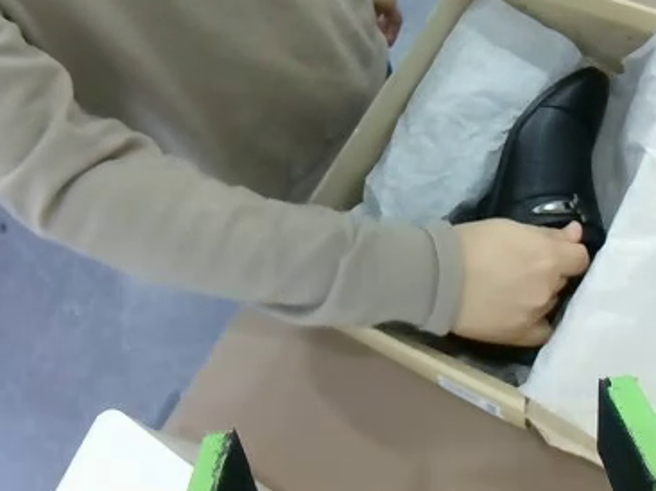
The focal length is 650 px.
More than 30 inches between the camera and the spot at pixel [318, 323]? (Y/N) N
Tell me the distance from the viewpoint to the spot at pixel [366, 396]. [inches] 21.5 inches
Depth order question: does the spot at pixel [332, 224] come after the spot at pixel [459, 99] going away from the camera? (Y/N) N
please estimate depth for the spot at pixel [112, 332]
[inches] 72.5 inches
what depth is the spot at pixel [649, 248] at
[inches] 16.2 inches
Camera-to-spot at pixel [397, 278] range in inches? 16.0 inches
